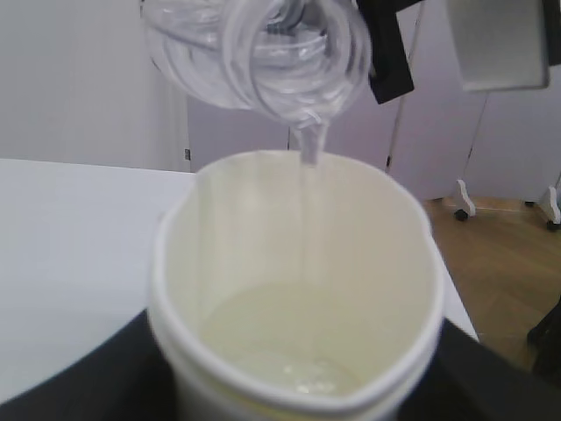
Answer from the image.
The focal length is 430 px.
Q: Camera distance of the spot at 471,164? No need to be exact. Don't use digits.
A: Six feet.
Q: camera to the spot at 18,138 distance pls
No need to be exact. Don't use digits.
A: Two feet.
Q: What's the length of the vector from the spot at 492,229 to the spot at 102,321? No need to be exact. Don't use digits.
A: Six feet.
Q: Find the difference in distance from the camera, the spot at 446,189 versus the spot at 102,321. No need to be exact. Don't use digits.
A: Five feet.
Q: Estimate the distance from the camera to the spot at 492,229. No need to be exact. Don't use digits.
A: Six feet.
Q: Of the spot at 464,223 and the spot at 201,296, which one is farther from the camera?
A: The spot at 464,223.
